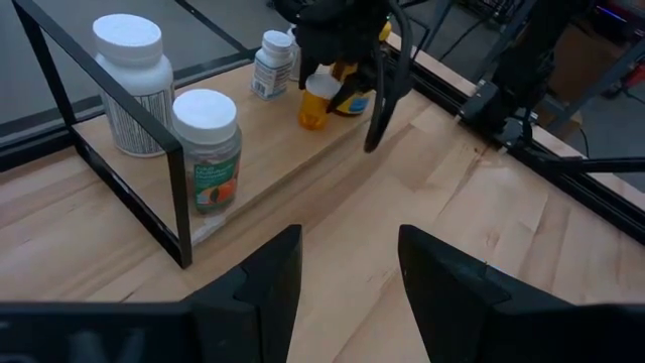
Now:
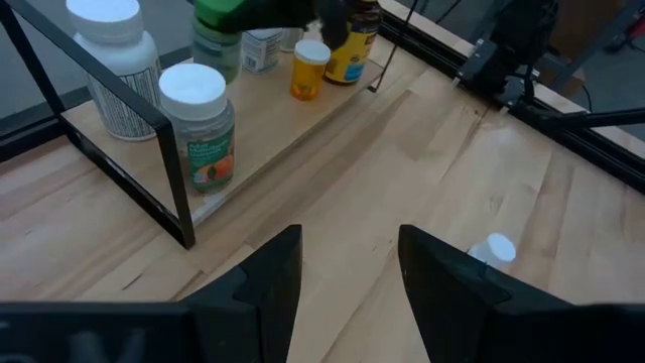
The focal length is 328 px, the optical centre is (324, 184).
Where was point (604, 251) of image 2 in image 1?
[599, 296]
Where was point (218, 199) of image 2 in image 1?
[218, 221]
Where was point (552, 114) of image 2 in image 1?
[550, 157]
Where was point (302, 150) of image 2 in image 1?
[304, 177]
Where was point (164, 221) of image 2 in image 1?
[163, 239]
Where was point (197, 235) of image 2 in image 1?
[194, 255]
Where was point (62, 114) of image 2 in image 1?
[74, 126]
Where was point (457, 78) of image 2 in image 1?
[458, 115]
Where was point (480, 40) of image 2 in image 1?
[481, 81]
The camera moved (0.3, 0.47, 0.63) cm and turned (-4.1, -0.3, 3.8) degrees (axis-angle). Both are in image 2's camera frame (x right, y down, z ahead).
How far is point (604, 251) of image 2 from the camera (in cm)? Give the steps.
Same point in image 1: (599, 296)
Lens distortion: small
Without the rotation = (599, 296) rotated by (4.1, 0.3, -3.8) degrees = (602, 253)
Disparity in x = 602 - 604 = -2 px, too small to triangulate
Depth ≈ 48.4 cm
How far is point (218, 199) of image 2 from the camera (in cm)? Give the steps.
Same point in image 1: (218, 221)
Lens distortion: small
Without the rotation = (218, 221) rotated by (4.1, 0.3, -3.8) degrees = (222, 204)
Disparity in y = 204 - 199 = 5 px, too small to triangulate
Depth ≈ 33.3 cm
